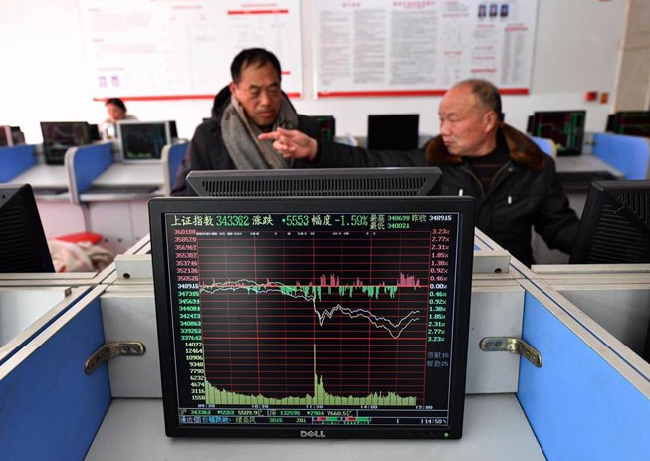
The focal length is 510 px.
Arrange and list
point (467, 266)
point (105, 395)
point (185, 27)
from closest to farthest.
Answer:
point (467, 266), point (105, 395), point (185, 27)

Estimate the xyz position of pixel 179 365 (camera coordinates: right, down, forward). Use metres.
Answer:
(-0.21, 0.19, 0.72)

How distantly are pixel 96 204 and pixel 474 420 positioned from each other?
9.88 ft

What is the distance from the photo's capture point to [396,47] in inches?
181

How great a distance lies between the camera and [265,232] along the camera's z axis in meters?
0.67

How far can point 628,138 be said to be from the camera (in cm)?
309

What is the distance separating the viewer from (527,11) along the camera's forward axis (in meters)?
4.48

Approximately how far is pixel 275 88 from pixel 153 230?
1.42m

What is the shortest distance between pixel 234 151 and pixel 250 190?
1154mm

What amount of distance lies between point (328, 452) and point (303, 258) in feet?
0.96

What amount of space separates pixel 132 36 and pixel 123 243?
2295mm

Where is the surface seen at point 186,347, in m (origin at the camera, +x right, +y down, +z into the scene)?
(-0.20, 0.17, 0.71)

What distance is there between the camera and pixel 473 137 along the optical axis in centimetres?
185

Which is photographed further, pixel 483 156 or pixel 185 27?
pixel 185 27

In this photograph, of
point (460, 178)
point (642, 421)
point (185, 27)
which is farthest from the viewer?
point (185, 27)

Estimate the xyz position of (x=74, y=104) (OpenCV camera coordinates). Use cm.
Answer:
(-236, -119, 476)

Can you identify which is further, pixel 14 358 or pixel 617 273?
pixel 617 273

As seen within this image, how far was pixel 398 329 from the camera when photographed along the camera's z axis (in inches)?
27.6

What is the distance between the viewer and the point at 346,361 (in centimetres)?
72

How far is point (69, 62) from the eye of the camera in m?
4.69

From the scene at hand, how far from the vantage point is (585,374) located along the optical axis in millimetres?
625

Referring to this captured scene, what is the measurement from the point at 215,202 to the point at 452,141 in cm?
141

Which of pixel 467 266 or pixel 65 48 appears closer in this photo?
pixel 467 266
